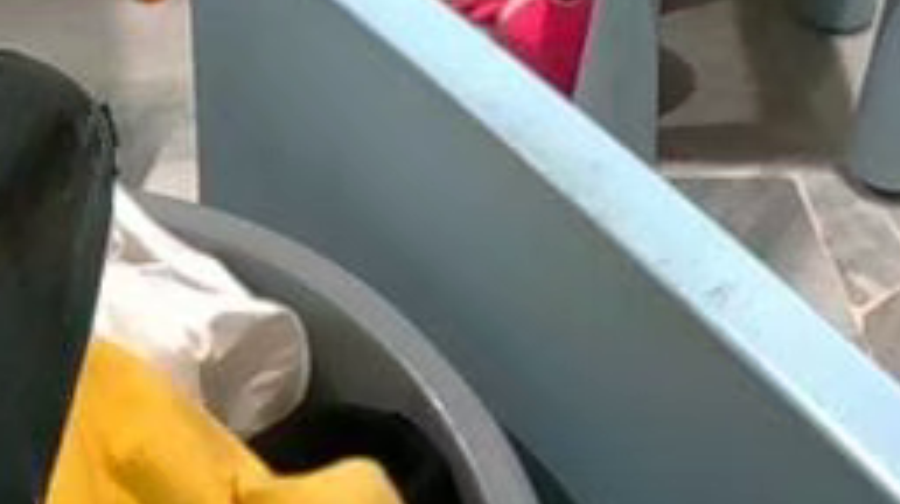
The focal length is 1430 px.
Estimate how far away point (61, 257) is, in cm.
9.1
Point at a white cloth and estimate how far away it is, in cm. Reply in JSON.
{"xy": [236, 351], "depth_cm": 37.3}
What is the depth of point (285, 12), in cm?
47.6
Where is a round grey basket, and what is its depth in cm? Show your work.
Pixel: (376, 362)
Endpoints: (335, 396), (405, 323)
Span in pixels = sqrt((405 - 335)^2 + (396 - 323)^2) = 101 px
Physical span: about 3.0 cm
Depth = focal length * physical span / span in pixels = 1430 * 3.0 / 101 = 42.5 cm
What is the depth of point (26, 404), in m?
0.085
